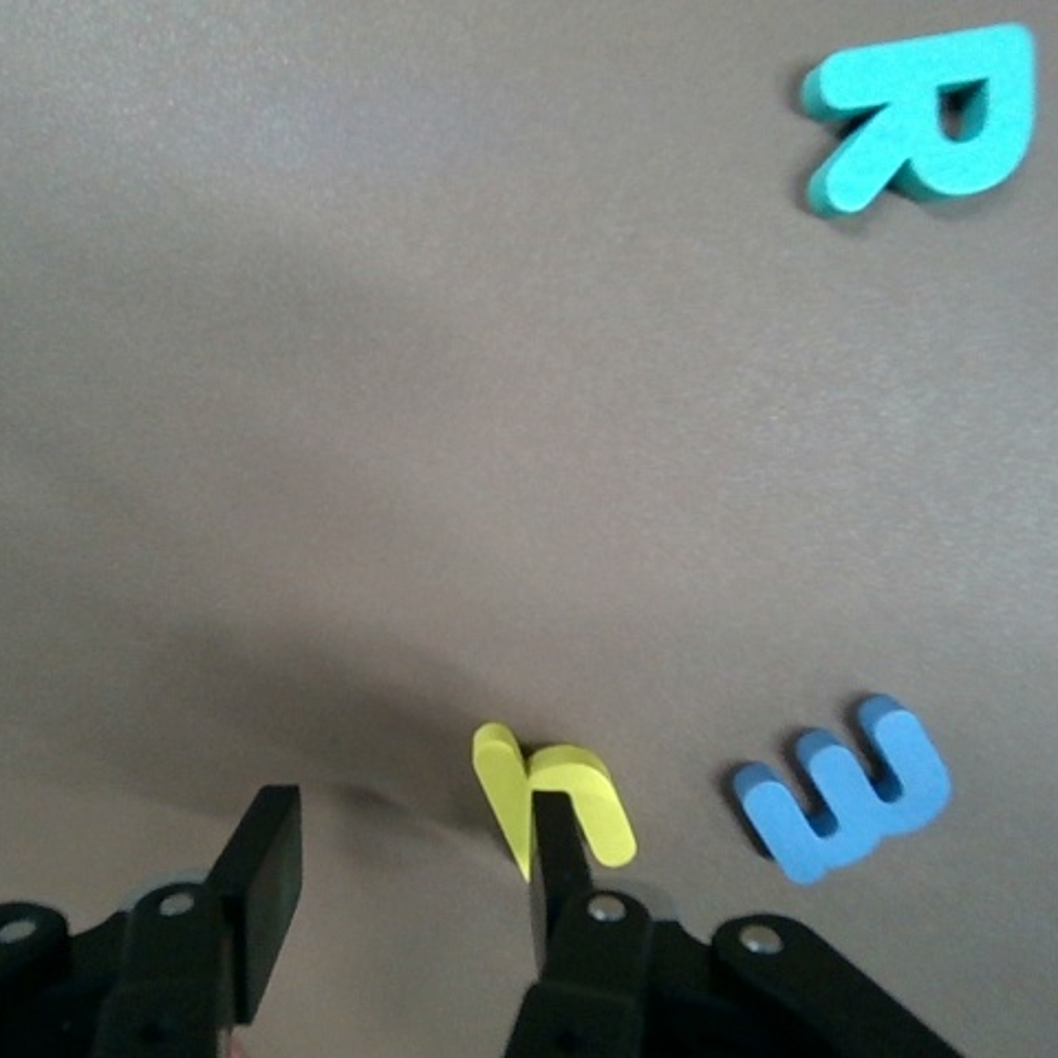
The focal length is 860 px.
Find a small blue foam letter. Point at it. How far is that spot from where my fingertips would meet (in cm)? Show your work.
Where the fingertips would meet: pixel (413, 861), depth ≈ 16.4 cm
Small blue foam letter: pixel (865, 814), depth ≈ 16.1 cm
Ahead = object depth - fingertip depth = 16.1 - 16.4 = -0.3 cm
Right of the fingertips ≈ 8.6 cm
Down from the fingertips ≈ -1.0 cm
Distance = √(ahead² + right² + down²) = √((-0.3)² + 8.6² + (-1.0)²) = 8.7 cm
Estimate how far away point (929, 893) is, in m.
0.173
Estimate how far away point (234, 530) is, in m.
0.164
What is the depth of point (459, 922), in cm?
17.8
